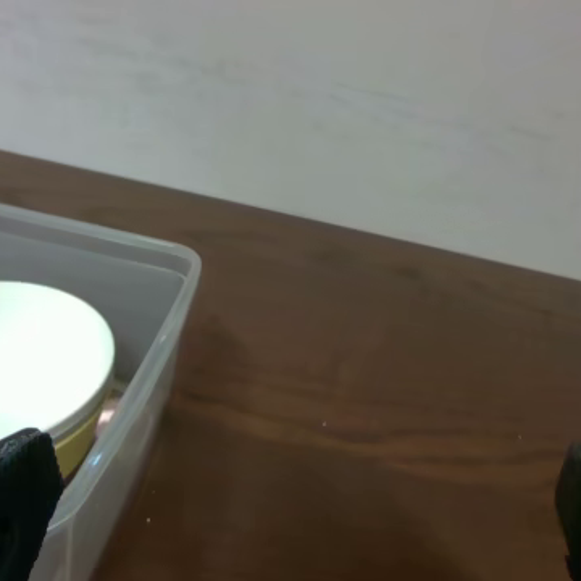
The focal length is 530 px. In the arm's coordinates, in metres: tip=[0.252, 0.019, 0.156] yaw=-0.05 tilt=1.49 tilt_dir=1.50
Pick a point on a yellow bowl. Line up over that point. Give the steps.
Yellow bowl: pixel (73, 446)
Where the gripper would land: below the picture
Offset right in the picture ≈ -0.083 m
Offset up in the picture ≈ 0.097 m
Picture right, in the arm's axes = (cos(yaw), sin(yaw)) = (cos(-0.05), sin(-0.05)) = (0.999, -0.050)
Picture up, in the arm's axes = (-sin(yaw), cos(yaw)) = (0.050, 0.999)
Move = offset right × picture right + offset up × picture up = -0.083 × (0.999, -0.050) + 0.097 × (0.050, 0.999) = (-0.078, 0.101) m
Goal = tip + move = (0.252, 0.019) + (-0.078, 0.101) = (0.174, 0.120) m
Distance to move = √((-0.078)² + 0.101²) = 0.128 m
Lined up already (within 0.02 m)? 0.128 ≥ 0.02, so no
